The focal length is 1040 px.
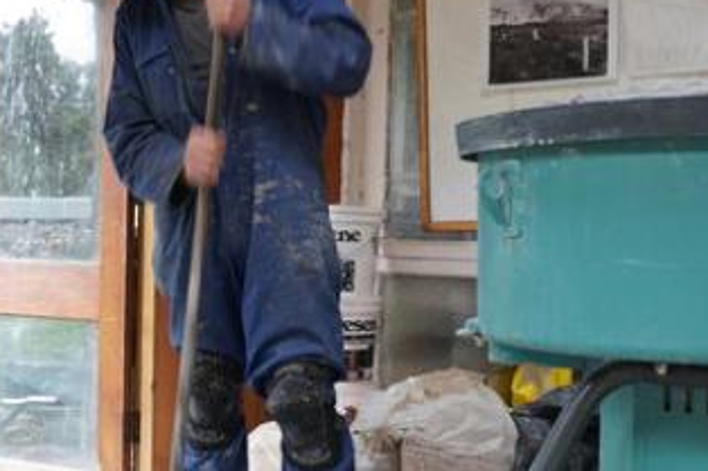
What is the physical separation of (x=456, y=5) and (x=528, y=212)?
1771 millimetres

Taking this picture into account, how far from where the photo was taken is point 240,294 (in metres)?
2.06

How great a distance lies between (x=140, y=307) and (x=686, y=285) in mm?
2178

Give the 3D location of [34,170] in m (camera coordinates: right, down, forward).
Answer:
(-1.04, -0.21, 3.28)

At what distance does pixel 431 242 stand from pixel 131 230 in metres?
0.89

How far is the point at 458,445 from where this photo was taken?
2107 millimetres

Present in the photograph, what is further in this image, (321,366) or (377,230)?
(377,230)

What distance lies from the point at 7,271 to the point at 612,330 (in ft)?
8.20

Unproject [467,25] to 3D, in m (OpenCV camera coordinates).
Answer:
(0.31, -0.58, 2.95)

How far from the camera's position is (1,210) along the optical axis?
3336 mm

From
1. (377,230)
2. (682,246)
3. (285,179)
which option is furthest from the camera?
(377,230)

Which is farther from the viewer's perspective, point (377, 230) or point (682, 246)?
point (377, 230)

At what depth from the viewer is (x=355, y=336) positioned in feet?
9.24

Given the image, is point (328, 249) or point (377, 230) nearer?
point (328, 249)

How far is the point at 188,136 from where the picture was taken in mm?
1946

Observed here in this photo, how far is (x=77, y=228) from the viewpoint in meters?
3.20

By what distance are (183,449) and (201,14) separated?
88 centimetres

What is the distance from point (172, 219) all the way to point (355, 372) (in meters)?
0.97

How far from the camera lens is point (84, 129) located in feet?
10.5

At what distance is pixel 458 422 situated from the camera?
214 cm

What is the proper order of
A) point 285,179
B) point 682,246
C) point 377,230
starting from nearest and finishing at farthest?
point 682,246
point 285,179
point 377,230

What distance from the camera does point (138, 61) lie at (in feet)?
6.87

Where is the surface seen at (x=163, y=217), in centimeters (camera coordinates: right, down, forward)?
(-38, -4, 204)
